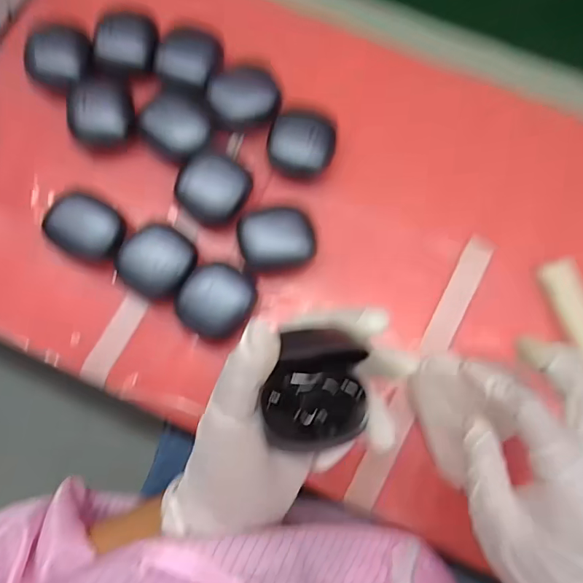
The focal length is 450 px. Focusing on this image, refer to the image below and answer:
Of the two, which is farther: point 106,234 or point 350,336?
point 106,234

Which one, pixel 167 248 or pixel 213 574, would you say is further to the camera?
pixel 167 248

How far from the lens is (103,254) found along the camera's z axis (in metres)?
0.326

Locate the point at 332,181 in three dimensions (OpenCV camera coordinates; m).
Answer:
(0.032, -0.085, 0.346)

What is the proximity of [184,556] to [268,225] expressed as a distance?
204 millimetres

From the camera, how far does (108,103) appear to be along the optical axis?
34.0 centimetres

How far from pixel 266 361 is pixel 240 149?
0.215 metres

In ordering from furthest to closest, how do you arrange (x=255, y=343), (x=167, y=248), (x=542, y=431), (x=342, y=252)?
(x=342, y=252) → (x=167, y=248) → (x=542, y=431) → (x=255, y=343)

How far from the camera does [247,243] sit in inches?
12.54

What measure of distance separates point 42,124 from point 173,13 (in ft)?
0.456

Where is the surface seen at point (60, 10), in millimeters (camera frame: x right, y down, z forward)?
(-187, -227, 363)

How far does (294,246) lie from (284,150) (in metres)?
0.072

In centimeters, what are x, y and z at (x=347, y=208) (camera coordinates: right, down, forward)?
(4.4, -6.4, 34.6)

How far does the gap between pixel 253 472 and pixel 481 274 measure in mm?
222

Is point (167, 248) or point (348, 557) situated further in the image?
point (167, 248)

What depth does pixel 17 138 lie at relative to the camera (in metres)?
0.349

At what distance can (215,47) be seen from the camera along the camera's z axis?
1.174 ft

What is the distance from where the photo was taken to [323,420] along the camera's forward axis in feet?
0.749

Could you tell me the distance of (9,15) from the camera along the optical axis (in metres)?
0.382

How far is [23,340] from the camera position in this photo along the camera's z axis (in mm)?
324

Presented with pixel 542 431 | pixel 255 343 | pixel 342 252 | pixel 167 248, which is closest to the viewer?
pixel 255 343

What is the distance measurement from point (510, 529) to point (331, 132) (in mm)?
275

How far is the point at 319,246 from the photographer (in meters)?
0.341
